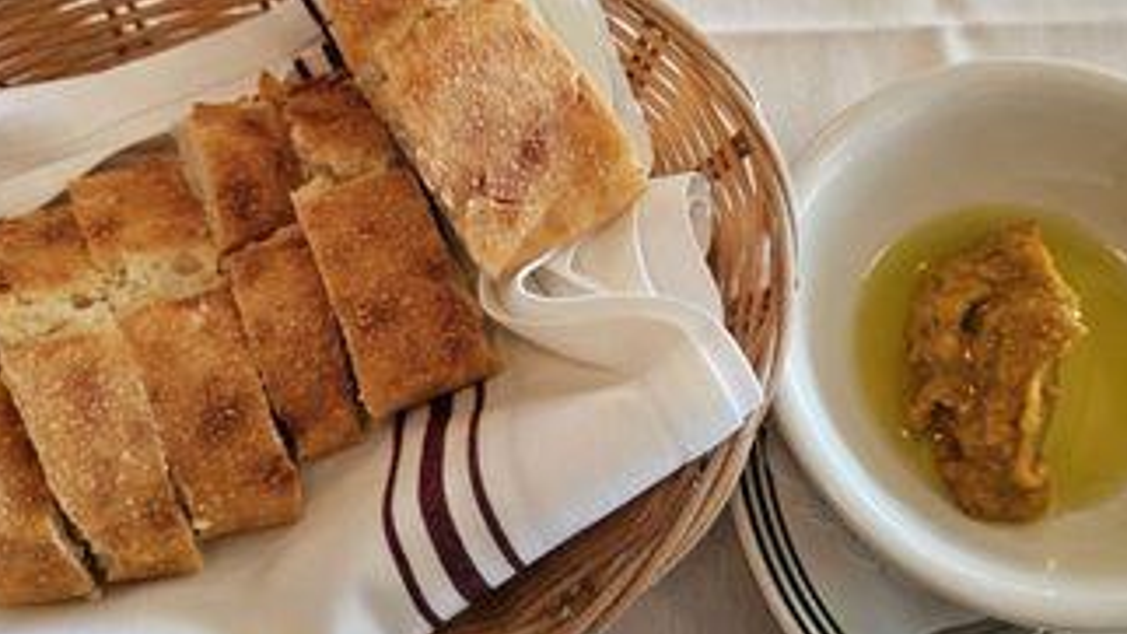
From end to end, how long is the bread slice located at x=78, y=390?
78 mm

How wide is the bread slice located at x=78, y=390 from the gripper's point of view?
25 mm

